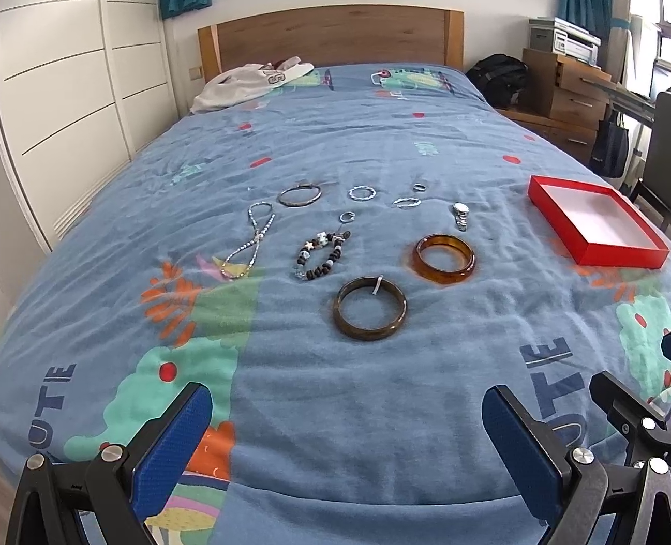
Say the depth of the spot at pixel (528, 257). In cm, please. Answer: ~34.2 cm.
I'd like to know which is nearer the camera: the spot at pixel (431, 382) or the spot at pixel (105, 333). Answer: The spot at pixel (431, 382).
is the camera less than 20 cm away from the spot at pixel (176, 374) Answer: No.
The spot at pixel (572, 284): how much farther than the spot at pixel (588, 341) (cm)? Answer: ~5.6 cm.
Camera distance of the spot at pixel (482, 351) (cm)? Answer: ~26.1 cm.
